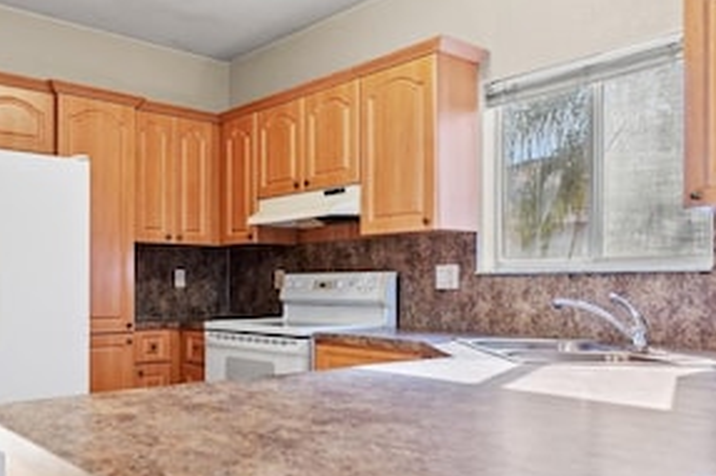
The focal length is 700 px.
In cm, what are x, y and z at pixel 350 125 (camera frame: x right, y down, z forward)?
(-7, -56, 361)

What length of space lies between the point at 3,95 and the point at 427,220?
2.19m

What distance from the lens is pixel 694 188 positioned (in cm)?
248

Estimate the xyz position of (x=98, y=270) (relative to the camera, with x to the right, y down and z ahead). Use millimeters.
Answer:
(-1407, 173, 3562)

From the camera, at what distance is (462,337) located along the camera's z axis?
3.07 metres

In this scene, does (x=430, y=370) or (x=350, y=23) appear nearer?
(x=430, y=370)

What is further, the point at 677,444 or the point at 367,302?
the point at 367,302

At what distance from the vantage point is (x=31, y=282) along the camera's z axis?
280 cm

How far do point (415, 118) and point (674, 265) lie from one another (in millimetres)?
1202

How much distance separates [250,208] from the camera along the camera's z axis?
4109mm

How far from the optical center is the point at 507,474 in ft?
2.51

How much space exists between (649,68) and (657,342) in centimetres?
104

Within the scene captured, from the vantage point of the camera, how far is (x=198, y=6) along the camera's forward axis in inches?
151

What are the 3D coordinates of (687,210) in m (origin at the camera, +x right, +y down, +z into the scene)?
(1.15, -0.09, 2.87)

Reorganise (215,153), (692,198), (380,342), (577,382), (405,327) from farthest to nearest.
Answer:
1. (215,153)
2. (405,327)
3. (380,342)
4. (692,198)
5. (577,382)

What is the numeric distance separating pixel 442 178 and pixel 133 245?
1.75 metres

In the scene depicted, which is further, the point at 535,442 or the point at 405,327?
the point at 405,327

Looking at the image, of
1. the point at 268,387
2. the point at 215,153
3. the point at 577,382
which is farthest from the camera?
the point at 215,153

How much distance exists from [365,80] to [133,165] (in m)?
1.36

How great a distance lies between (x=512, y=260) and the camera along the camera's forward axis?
11.0 feet

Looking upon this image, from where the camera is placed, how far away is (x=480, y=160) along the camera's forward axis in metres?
3.47

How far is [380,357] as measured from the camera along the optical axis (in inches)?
119

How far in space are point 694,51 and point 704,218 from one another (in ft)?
2.07
